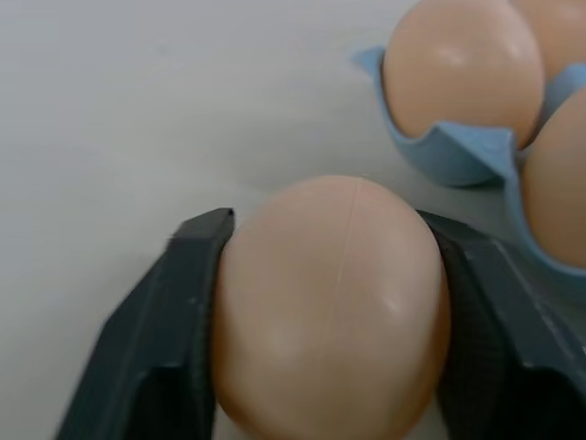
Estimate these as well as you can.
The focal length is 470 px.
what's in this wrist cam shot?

A brown egg sits between two dark gripper fingers over a pale surface, with more brown eggs in a blue holder at the upper right.

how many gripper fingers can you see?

Two

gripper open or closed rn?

Partly open, fingers around an egg

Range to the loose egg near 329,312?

6.6 centimetres

